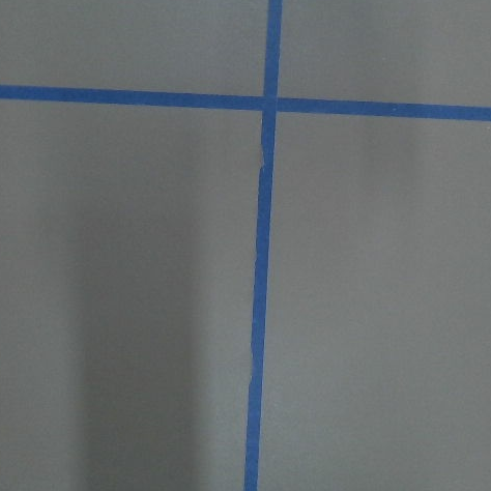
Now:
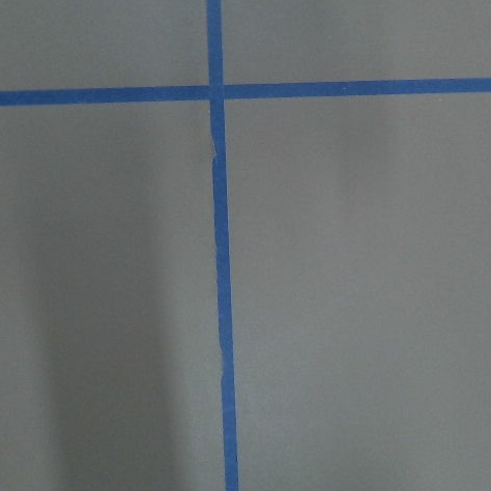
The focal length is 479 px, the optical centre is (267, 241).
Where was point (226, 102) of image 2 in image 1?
[278, 114]
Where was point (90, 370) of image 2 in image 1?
[123, 363]
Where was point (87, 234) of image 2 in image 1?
[133, 230]
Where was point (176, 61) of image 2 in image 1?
[234, 72]
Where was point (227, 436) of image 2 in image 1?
[250, 441]
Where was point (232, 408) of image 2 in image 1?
[257, 413]
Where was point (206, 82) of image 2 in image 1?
[261, 93]
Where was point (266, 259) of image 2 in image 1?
[304, 269]
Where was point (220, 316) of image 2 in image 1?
[253, 321]
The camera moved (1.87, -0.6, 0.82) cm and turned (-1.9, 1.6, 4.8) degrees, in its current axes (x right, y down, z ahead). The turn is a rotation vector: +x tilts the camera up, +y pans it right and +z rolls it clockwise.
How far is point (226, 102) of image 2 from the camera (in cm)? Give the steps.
Match in image 1: (278, 114)
Lens distortion: small
Without the rotation = (278, 114) rotated by (1.9, -1.6, -4.8) degrees = (253, 97)
Shift in x = 253 - 226 = 27 px
Pixels from centre = 253 - 267 = -14 px
Depth = (focal length · move right - pixels from centre · move ahead) / shift = (479 · 1.87 - (-14) · 0.82) / 27 = (895.73 - (-11.48)) / 27 = 907.21 / 27 = 33.6 cm
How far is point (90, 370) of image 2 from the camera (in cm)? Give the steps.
Match in image 1: (123, 363)
Lens distortion: small
Without the rotation = (123, 363) rotated by (1.9, -1.6, -4.8) degrees = (120, 359)
Shift in x = 120 - 90 = 30 px
Pixels from centre = 120 - 267 = -147 px
Depth = (focal length · move right - pixels from centre · move ahead) / shift = (479 · 1.87 - (-147) · 0.82) / 30 = (895.73 - (-120.54)) / 30 = 1016.27 / 30 = 33.9 cm
